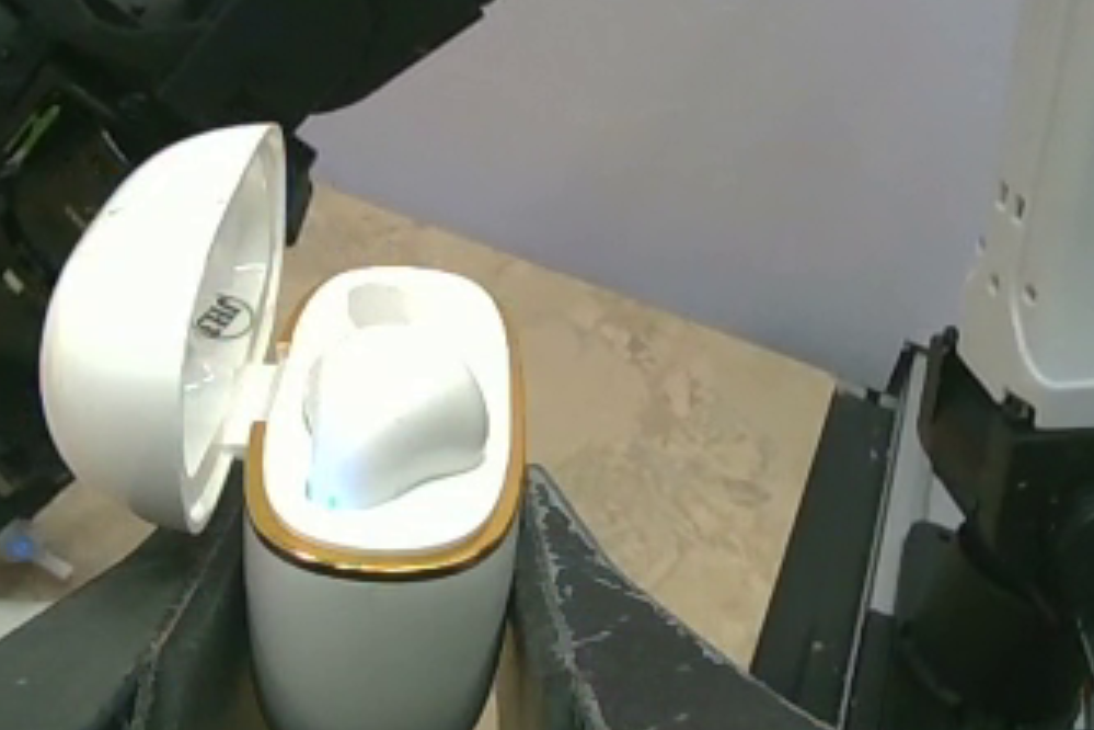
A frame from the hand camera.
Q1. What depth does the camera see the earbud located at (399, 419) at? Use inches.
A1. 3.9 inches from the camera.

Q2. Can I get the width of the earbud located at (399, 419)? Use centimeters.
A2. 1.5 centimeters, roughly.

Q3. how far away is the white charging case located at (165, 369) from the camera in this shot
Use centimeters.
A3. The depth is 9.5 centimeters.

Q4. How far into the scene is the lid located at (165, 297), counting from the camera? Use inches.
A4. The lid located at (165, 297) sits about 3.9 inches away.

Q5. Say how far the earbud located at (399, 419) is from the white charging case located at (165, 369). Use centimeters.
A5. They're about 1.8 centimeters apart.

